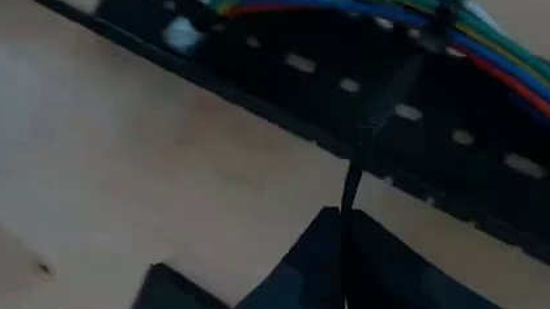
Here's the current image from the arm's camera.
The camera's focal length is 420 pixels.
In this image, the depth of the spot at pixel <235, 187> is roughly 20 cm.
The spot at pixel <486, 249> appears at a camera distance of 16 cm.
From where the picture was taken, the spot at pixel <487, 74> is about 16 cm away.
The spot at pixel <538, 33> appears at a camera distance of 15 cm.
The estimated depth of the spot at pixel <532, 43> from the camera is 15 cm.
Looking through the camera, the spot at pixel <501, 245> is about 15 cm away.
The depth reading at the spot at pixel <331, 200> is 18 cm.
